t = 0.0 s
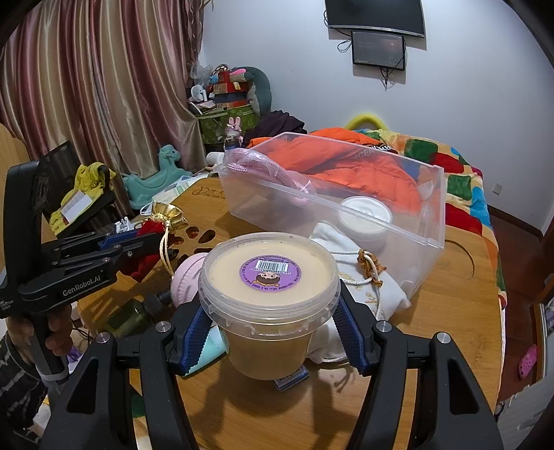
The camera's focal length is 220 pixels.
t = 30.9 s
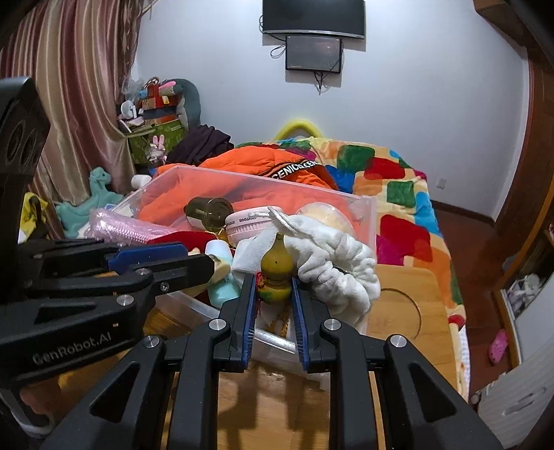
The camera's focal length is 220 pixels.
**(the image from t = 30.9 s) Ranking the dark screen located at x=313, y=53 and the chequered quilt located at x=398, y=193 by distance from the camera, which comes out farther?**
The dark screen.

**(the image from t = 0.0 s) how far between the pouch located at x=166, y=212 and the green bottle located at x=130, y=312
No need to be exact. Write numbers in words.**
Eleven centimetres.

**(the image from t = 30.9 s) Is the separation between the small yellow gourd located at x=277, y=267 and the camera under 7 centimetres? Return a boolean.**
False

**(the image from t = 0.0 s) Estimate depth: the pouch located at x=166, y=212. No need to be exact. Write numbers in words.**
Twenty centimetres.

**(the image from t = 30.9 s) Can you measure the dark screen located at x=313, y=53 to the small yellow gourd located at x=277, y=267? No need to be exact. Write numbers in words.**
One hundred sixty-two centimetres.

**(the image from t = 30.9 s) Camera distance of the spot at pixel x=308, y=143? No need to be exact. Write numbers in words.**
Ninety-six centimetres.

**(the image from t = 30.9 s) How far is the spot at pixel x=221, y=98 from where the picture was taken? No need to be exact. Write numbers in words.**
One hundred fifty-five centimetres.

